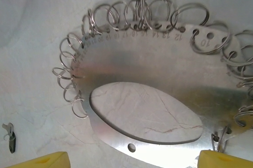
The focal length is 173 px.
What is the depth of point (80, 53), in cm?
18.6
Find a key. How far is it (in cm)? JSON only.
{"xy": [10, 139], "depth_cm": 33.3}
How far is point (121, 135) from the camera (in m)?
0.169
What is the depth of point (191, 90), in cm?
12.5
